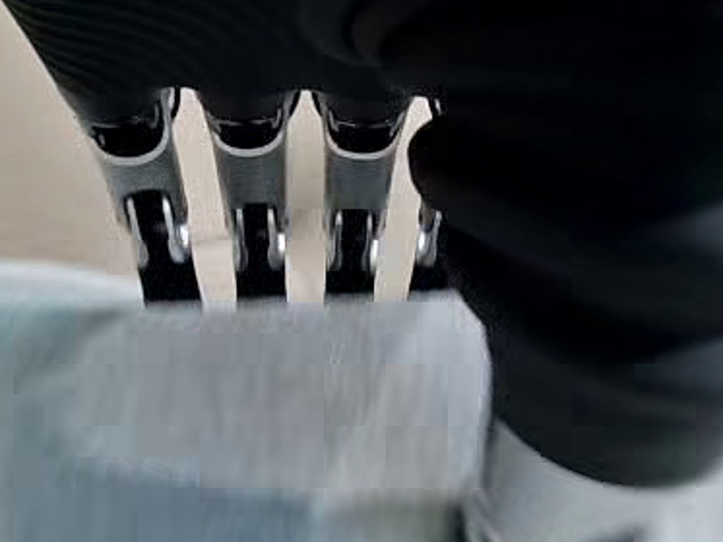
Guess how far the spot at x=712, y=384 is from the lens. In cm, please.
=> 5.8
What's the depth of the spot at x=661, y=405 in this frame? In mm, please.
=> 61
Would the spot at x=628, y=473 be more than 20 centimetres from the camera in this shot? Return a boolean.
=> false
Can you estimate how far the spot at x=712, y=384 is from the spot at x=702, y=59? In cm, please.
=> 2.9
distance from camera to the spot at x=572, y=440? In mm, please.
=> 71
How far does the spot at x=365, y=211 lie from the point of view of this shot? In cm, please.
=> 14.0
